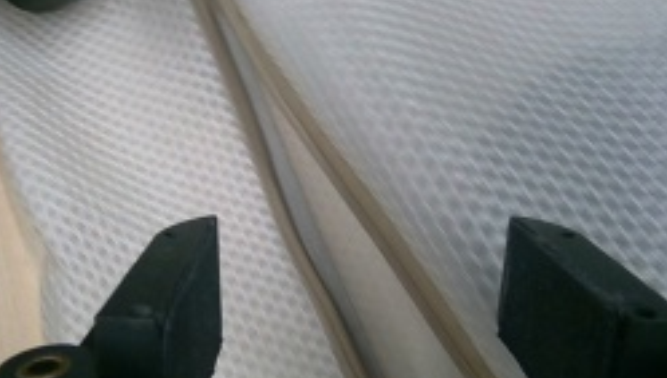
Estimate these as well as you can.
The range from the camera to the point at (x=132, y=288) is 8 centimetres.
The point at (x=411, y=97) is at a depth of 17 centimetres.
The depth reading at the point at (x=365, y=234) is 16 centimetres.
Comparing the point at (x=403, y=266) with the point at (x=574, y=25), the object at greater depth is the point at (x=574, y=25).
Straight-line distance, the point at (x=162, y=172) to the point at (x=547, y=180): 11 centimetres.
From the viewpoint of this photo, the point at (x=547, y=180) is 16 centimetres away.
